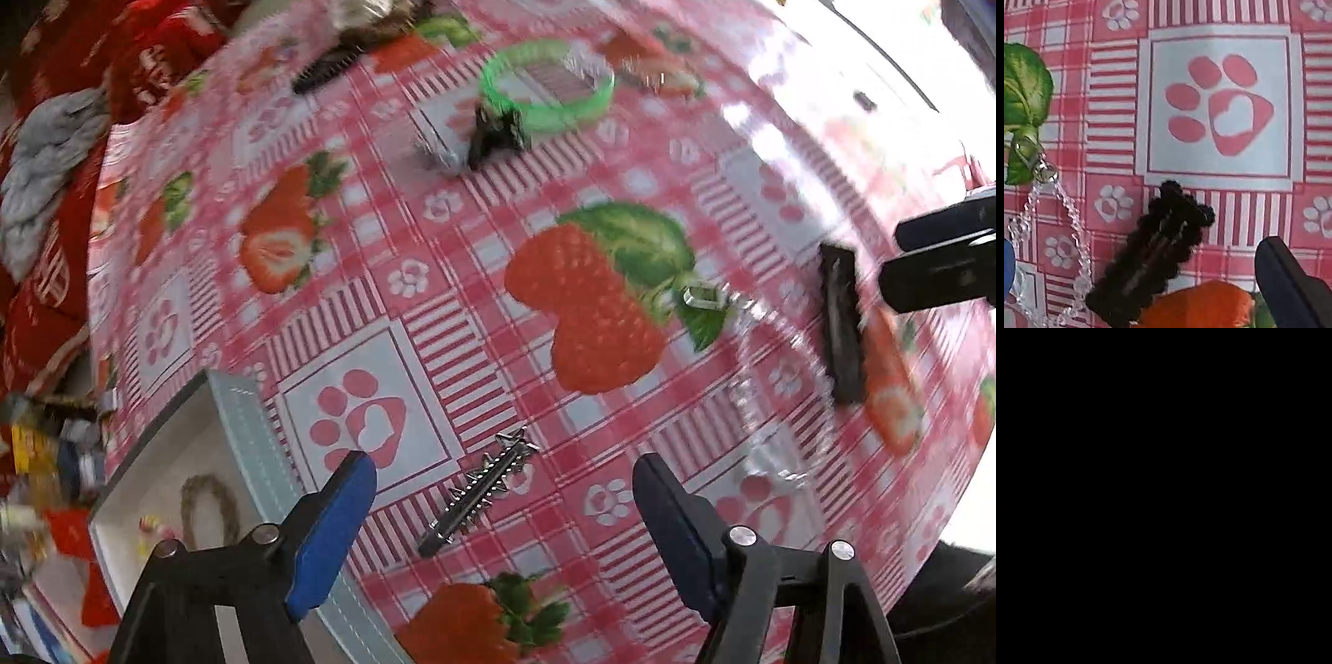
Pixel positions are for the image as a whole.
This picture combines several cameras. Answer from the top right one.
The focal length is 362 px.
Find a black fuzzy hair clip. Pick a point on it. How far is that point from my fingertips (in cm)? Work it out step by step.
Where the fingertips would meet: at (1137, 247), depth ~ 12.9 cm
Black fuzzy hair clip: at (1150, 256), depth ~ 15.9 cm
Ahead = object depth - fingertip depth = 15.9 - 12.9 = 3.0 cm
Right of the fingertips ~ 0.7 cm
Down from the fingertips ~ 1.3 cm
Total distance = sqrt(ahead**2 + right**2 + down**2) = sqrt(3.0**2 + 0.7**2 + 1.3**2) = 3.3 cm
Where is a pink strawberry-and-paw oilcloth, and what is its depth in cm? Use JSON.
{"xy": [1219, 98], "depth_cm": 15.6}
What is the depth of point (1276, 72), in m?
0.148
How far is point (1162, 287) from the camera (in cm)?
15.8
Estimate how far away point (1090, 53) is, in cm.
17.9
